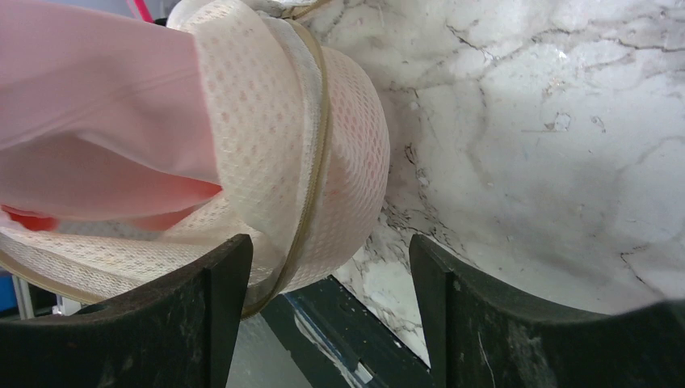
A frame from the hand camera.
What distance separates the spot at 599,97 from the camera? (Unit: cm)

13.9

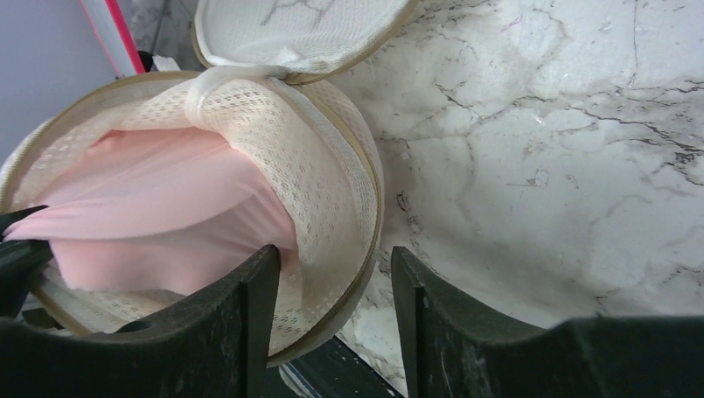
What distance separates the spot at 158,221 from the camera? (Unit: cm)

13.7

